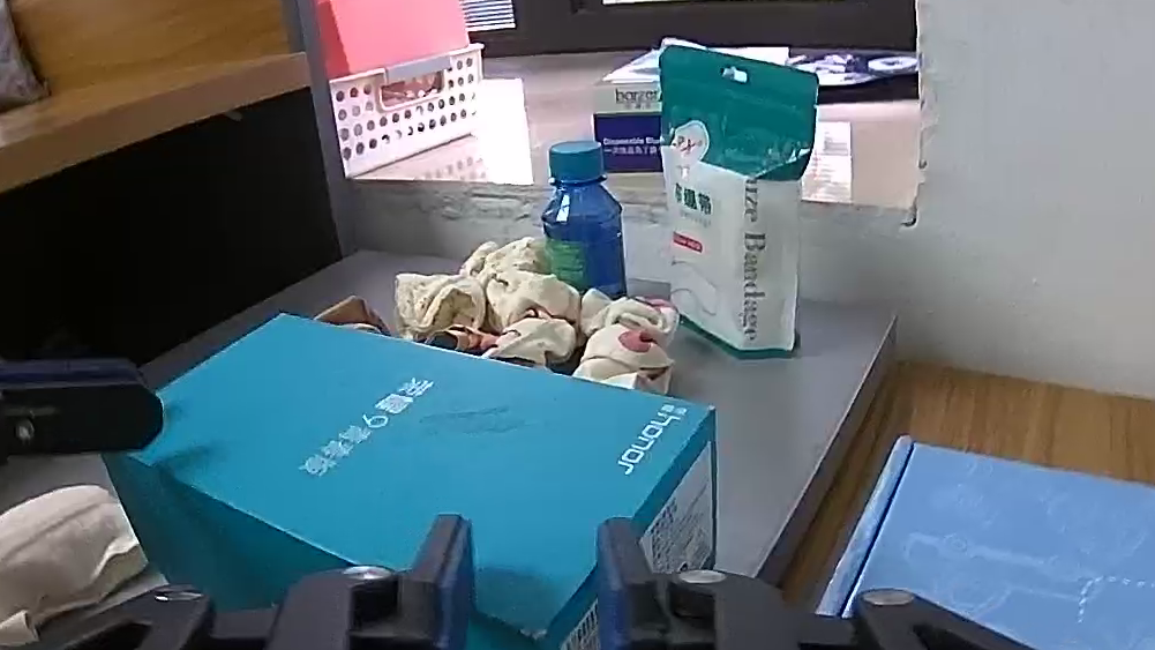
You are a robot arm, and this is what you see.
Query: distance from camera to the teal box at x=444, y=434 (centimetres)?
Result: 19.8 centimetres
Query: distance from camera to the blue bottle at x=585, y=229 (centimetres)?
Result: 44.6 centimetres
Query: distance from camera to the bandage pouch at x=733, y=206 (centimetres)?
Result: 38.6 centimetres
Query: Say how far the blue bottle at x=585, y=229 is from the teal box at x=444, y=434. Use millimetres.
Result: 264 millimetres
